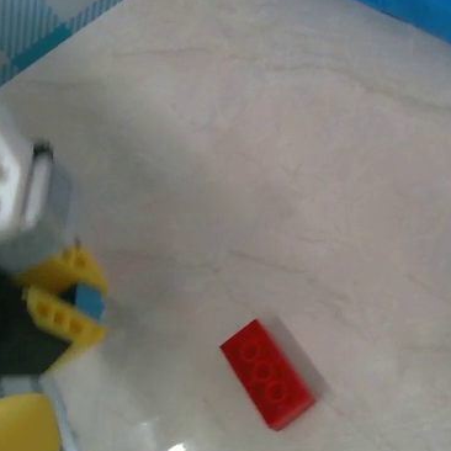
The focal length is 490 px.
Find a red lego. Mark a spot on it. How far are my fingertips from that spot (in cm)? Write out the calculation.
Where the fingertips would meet: pixel (296, 417), depth ~ 9.3 cm
Red lego: pixel (279, 393), depth ~ 29.7 cm
Forward = object depth - fingertip depth = 29.7 - 9.3 = 20.4 cm
Right of the fingertips ~ -0.7 cm
Down from the fingertips ~ 6.3 cm
Total distance = sqrt(forward**2 + right**2 + down**2) = sqrt(20.4**2 + (-0.7)**2 + 6.3**2) = 21.4 cm
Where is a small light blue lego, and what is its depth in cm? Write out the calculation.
Location: (85, 297)
Opposite edges: (69, 288), (102, 310)
Span in pixels = sqrt((102 - 69)**2 + (310 - 288)**2) = 40 px
Actual span ~ 2.4 cm
Depth = focal length * actual span / span in pixels = 490 * 2.4 / 40 = 29.4 cm
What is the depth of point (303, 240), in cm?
36.8
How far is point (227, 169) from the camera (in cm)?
42.5
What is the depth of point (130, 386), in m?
0.350
